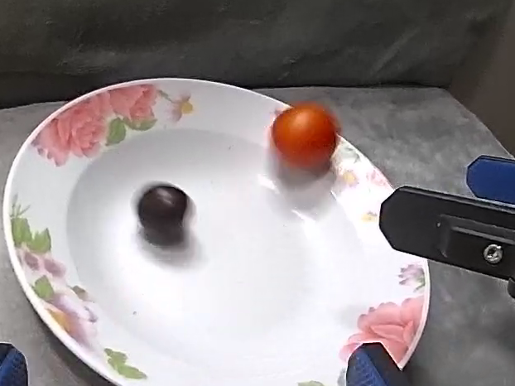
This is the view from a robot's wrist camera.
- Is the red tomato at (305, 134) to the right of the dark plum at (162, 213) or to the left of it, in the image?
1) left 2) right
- 2)
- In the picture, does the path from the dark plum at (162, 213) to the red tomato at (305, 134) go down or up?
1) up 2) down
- 1)
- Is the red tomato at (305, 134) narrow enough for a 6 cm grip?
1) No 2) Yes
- 2)
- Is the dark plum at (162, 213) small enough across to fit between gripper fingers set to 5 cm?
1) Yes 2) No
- 1)
